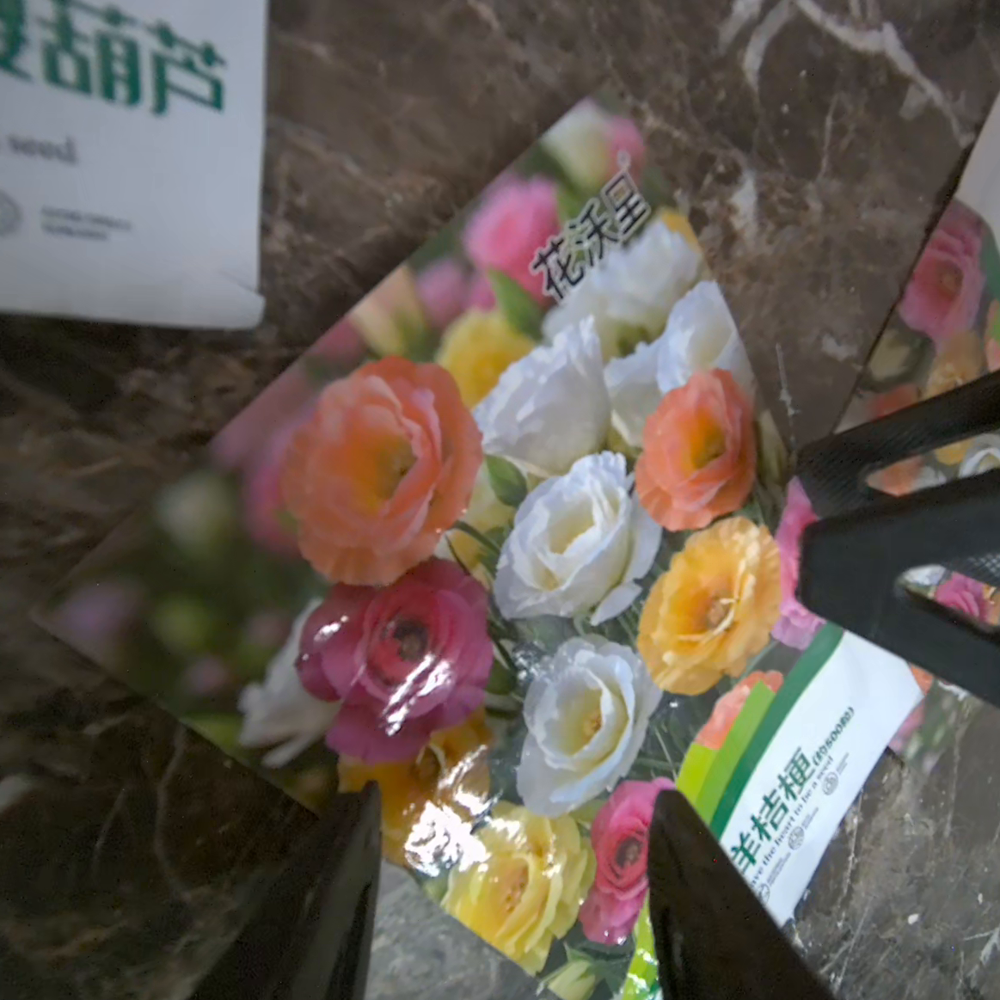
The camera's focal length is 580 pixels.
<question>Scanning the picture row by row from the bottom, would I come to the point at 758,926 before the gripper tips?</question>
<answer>Yes.</answer>
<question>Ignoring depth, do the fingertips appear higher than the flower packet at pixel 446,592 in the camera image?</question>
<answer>No.</answer>
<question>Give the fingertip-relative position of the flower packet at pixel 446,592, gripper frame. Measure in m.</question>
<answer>0.010 m to the left, 0.029 m up and 0.020 m forward in the hand's frame.</answer>
